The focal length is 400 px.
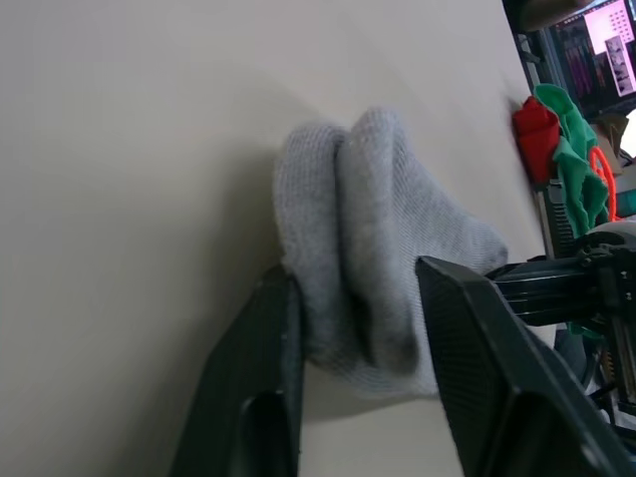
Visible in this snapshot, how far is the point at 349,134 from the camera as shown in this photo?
0.087m

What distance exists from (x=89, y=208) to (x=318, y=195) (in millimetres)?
43

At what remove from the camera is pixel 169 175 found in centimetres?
8.3

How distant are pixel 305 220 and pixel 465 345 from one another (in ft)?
0.123

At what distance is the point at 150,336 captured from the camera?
7.4 centimetres

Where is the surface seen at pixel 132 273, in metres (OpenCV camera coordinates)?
(-0.035, 0.007, 0.074)

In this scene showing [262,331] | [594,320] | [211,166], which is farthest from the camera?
[594,320]

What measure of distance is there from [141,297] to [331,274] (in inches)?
1.45

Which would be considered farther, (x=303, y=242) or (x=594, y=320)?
(x=594, y=320)

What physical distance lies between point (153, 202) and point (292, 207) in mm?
28

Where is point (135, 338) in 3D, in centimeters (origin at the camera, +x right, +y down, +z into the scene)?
(-3.4, 1.8, 7.2)

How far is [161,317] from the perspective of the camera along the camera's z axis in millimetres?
76

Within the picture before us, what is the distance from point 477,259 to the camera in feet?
0.551

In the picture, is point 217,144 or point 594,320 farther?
point 594,320

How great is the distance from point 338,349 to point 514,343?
3.4 cm

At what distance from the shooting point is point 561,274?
0.581 feet

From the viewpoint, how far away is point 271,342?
0.210 feet

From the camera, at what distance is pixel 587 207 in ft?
1.385

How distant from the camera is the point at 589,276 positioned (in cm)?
17.8

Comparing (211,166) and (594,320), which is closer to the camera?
(211,166)

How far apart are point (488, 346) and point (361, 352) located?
1.25 inches

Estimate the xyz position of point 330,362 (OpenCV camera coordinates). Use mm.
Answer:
(3, 26, 83)

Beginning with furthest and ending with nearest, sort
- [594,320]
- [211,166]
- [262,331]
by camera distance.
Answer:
[594,320] > [211,166] > [262,331]
